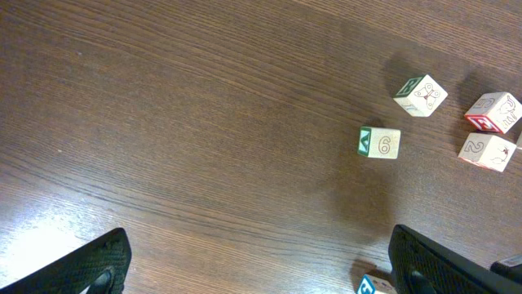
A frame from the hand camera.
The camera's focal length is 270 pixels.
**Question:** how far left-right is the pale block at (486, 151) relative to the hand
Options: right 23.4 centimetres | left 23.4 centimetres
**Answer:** right 23.4 centimetres

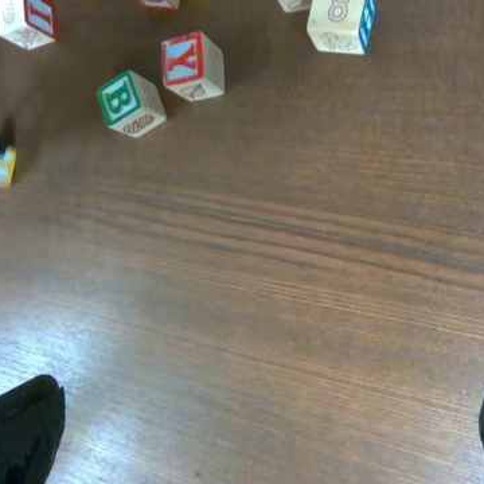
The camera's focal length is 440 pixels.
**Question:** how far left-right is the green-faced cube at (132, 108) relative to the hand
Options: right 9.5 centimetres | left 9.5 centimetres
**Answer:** left 9.5 centimetres

